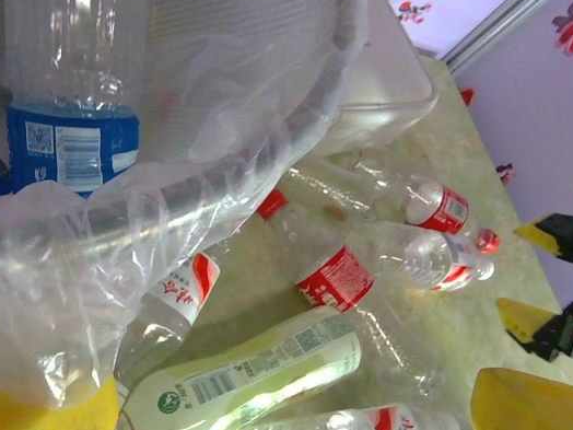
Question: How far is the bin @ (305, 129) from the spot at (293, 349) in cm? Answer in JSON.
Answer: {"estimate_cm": 25.3}

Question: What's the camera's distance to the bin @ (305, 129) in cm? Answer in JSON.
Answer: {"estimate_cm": 10.6}

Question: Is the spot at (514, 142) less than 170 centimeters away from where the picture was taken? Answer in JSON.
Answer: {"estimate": true}

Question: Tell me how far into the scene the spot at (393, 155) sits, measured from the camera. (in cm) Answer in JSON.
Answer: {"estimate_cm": 58.0}

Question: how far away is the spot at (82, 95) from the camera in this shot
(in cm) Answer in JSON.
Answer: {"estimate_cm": 21.9}

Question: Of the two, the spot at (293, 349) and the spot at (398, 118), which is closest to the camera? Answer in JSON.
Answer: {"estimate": "spot at (293, 349)"}

